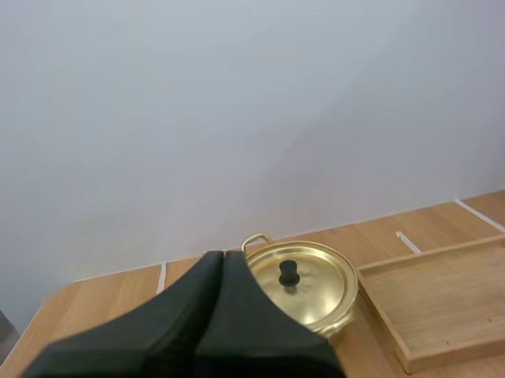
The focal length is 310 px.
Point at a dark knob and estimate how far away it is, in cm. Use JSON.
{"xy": [288, 279], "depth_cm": 38.8}
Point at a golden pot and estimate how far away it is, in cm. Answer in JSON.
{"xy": [305, 277], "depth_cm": 40.2}
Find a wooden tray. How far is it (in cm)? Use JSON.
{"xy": [435, 301], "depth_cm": 41.3}
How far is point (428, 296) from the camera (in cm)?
42.3
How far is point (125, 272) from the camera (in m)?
0.59
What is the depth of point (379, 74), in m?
0.50
